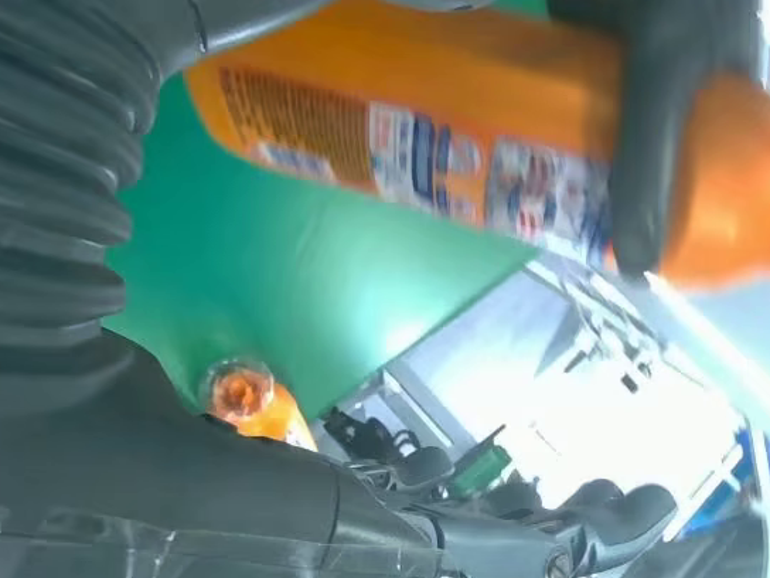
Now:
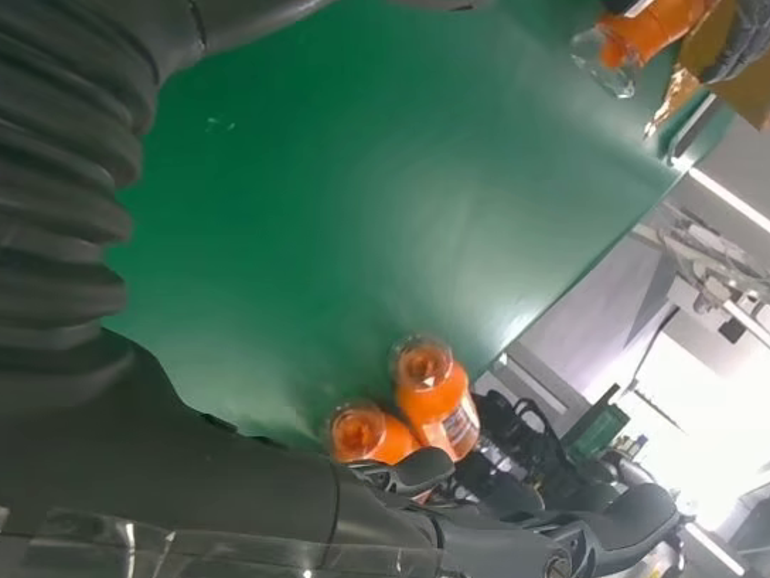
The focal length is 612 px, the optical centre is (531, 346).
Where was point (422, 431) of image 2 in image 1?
hidden
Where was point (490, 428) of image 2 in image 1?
[364, 457]
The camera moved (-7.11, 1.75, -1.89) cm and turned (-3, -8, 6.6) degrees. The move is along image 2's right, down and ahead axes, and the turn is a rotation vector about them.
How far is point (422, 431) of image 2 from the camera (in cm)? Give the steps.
In image 1: hidden, so can't triangulate
Depth ≈ 66.3 cm
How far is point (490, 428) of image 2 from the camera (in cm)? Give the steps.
In image 1: (364, 457)
Lens distortion: small
Without the rotation = (364, 457) rotated by (3, 8, -6.6) degrees = (465, 435)
Shift in x = 465 − 490 = -25 px
Pixels from centre = 465 − 531 = -66 px
Depth = (focal length × move right − pixels from centre × move ahead) / shift = (612 × (-7.11) − (-66) × (-1.89)) / (-25) = (-4351.32 − 124.74) / (-25) = -4476.06 / (-25) = 179.0 cm
